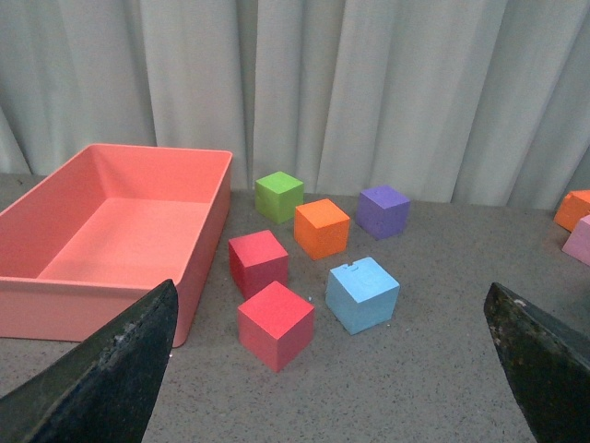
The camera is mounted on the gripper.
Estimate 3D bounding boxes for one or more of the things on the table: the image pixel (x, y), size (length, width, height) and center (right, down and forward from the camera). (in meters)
1. red cube: [275, 324], [0.061, 0.059, 0.059], [-0.020, 0.118, 0.400] m
2. light blue cube: [361, 294], [0.062, 0.060, 0.060], [0.079, 0.095, 0.447] m

